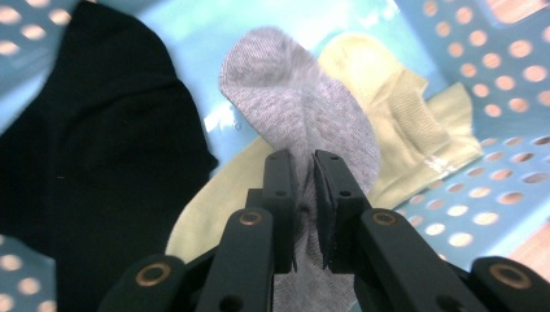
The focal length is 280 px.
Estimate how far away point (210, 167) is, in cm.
17.0
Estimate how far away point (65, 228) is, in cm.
15.0
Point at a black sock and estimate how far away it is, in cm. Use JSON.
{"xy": [97, 156], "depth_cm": 14.9}
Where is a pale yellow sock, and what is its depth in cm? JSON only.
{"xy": [415, 122], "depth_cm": 16.3}
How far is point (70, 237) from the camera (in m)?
0.150
